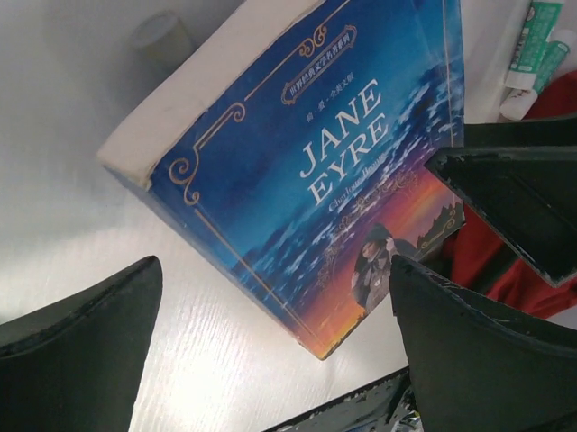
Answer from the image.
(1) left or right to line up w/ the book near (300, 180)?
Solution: Right.
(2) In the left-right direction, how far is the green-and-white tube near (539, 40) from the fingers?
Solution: Right by 19.2 cm.
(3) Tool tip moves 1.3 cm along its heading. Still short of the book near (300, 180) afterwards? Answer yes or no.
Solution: Yes.
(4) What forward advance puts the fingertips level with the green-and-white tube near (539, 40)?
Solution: 19.5 cm.
